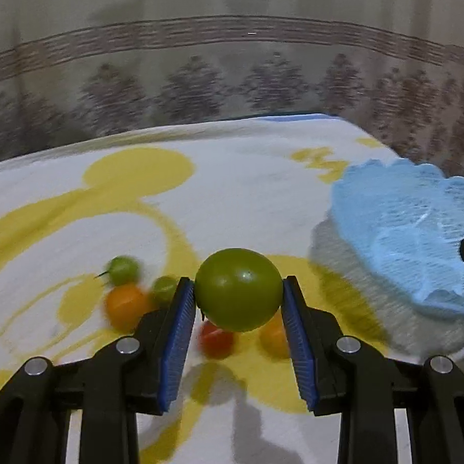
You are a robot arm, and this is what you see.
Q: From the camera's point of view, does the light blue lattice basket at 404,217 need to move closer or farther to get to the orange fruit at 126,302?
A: closer
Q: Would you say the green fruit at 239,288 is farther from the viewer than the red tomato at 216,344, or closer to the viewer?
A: closer
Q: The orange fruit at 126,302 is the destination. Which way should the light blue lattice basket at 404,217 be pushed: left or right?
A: left
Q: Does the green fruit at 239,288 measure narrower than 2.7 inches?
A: yes
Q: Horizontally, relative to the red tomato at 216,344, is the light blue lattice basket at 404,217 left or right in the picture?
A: right
